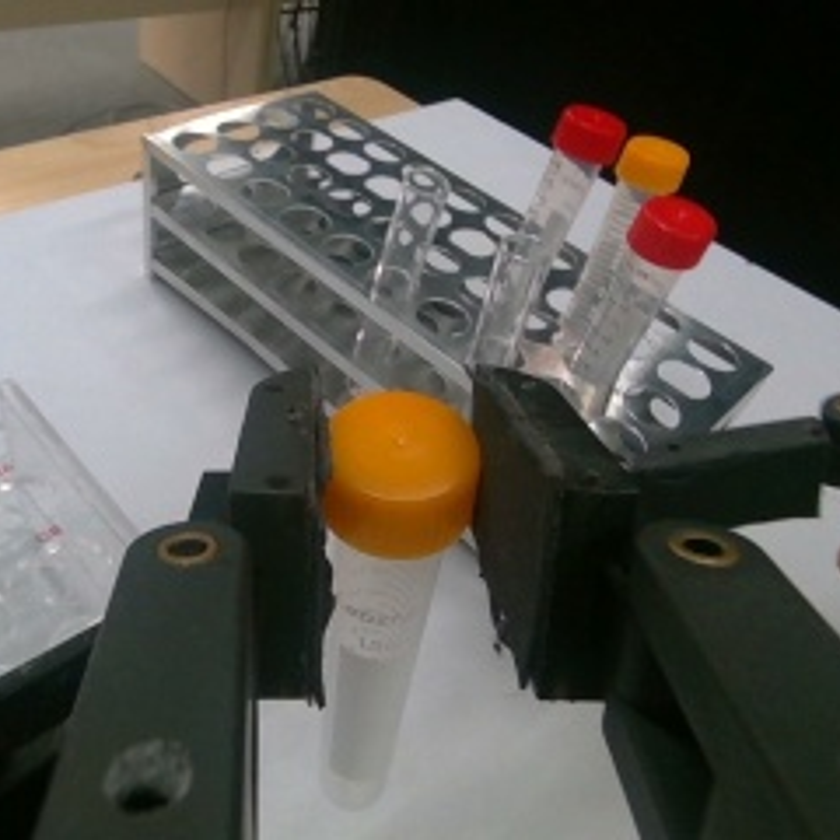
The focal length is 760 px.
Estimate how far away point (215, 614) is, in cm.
6.2
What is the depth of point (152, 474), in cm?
28.8
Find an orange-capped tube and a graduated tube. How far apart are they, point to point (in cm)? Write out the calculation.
Orange-capped tube: pixel (404, 446), depth ≈ 8.9 cm
Graduated tube: pixel (670, 236), depth ≈ 20.3 cm
Offset in the image plane ≈ 9.9 cm
Depth offset = 20.3 - 8.9 = 11.4 cm
Distance = √(offset in the image plane² + depth offset²) = √(9.9² + 11.4²) = 15.1 cm
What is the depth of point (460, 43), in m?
1.260
